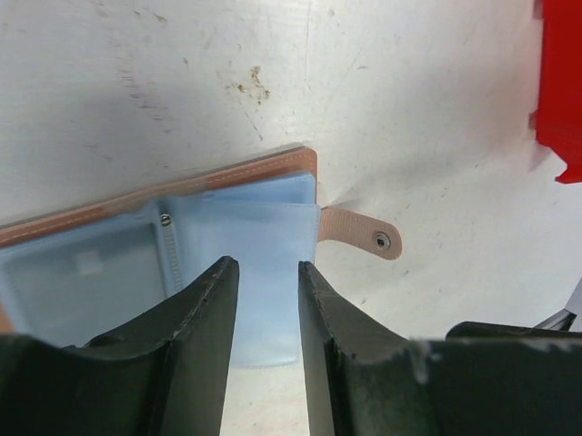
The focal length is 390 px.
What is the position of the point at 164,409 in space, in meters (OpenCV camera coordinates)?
(-0.020, 0.030, 0.059)

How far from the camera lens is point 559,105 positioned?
11.34 inches

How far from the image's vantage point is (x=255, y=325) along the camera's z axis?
22.5 cm

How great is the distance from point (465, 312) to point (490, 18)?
0.959 ft

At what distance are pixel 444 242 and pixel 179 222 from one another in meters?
0.229

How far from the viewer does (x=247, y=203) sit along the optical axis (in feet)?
0.613

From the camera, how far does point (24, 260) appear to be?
0.147 meters

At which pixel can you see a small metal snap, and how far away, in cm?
(381,241), 21.1 cm

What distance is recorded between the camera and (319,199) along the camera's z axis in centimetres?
22.1

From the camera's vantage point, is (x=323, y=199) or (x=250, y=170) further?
(x=323, y=199)

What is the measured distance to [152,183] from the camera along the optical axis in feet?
0.533

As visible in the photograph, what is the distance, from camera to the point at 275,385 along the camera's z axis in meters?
0.282

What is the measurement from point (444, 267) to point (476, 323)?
191mm

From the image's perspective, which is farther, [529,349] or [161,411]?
[161,411]

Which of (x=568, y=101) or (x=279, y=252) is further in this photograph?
(x=568, y=101)

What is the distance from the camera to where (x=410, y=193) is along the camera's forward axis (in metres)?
0.267

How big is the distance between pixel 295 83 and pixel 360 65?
0.039 metres

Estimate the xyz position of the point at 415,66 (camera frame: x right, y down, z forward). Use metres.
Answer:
(0.067, -0.082, 0.216)
